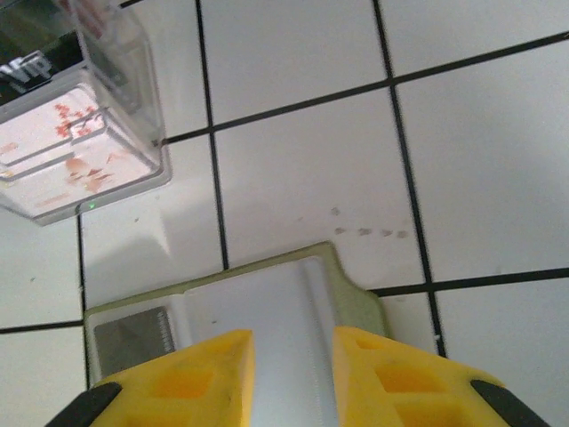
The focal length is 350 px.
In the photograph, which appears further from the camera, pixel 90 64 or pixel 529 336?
pixel 90 64

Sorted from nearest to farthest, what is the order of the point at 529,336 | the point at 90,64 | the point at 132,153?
the point at 529,336, the point at 90,64, the point at 132,153

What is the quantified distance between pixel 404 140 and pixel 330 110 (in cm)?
4.0

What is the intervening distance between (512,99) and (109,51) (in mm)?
199

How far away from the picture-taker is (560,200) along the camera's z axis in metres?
0.146

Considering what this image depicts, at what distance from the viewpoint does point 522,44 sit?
6.15 inches

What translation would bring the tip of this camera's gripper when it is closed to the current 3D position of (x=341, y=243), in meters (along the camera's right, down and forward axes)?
(0.026, -0.022, 0.079)

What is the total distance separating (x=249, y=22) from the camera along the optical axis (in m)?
0.199

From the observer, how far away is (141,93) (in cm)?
19.9

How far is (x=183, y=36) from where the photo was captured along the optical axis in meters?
0.212

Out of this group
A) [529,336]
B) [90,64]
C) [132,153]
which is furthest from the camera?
[132,153]

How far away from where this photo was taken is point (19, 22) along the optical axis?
0.170 m

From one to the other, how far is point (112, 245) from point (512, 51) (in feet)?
0.769

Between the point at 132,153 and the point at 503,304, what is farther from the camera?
the point at 132,153

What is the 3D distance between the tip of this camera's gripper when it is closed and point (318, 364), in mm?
86

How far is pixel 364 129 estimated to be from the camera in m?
0.174

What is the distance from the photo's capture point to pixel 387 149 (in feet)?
0.557

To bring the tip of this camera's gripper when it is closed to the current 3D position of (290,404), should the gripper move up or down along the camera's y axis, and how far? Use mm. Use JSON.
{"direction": "down", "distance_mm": 58}

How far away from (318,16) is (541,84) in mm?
112

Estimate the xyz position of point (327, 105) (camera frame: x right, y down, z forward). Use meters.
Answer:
(0.022, -0.058, 0.181)

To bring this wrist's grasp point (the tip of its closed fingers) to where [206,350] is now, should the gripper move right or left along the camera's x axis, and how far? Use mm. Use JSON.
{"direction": "left", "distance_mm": 19}

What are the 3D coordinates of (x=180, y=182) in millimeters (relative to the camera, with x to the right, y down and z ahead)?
(-60, -20, 203)

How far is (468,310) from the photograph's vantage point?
0.153m

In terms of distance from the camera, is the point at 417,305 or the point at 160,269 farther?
the point at 160,269

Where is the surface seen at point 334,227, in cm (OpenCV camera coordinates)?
(2.5, 0.5, 17.4)

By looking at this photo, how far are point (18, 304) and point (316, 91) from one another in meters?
0.236

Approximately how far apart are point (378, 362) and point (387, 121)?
130 mm
